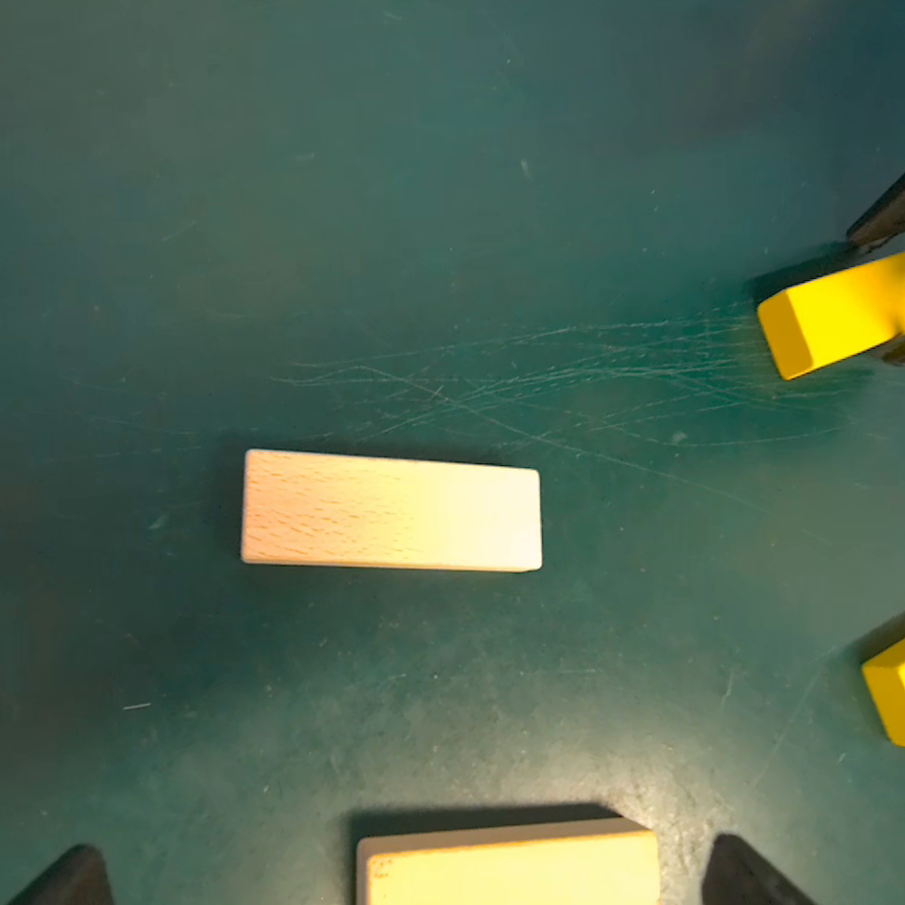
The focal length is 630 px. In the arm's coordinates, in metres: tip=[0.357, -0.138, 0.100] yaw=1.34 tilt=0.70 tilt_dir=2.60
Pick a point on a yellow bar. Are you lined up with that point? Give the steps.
Yellow bar: at (485, 896)
Where the gripper would land if lowered straight down: (333, 707)
Offset right in the picture ≈ 0.040 m
Offset up in the picture ≈ -0.045 m
Picture right, in the arm's axes = (cos(yaw), sin(yaw)) = (cos(1.34), sin(1.34)) = (0.229, 0.973)
Picture up, in the arm's axes = (-sin(yaw), cos(yaw)) = (-0.973, 0.229)
Move = offset right * picture right + offset up * picture up = 0.040 * (0.229, 0.973) + (-0.045) * (-0.973, 0.229) = (0.053, 0.029) m
Goal = tip + move = (0.357, -0.138) + (0.053, 0.029) = (0.410, -0.109) m
Distance to move = sqrt(0.053^2 + 0.029^2) = 0.060 m
Lined up (within 0.02 m)? 0.060 >= 0.02, so no
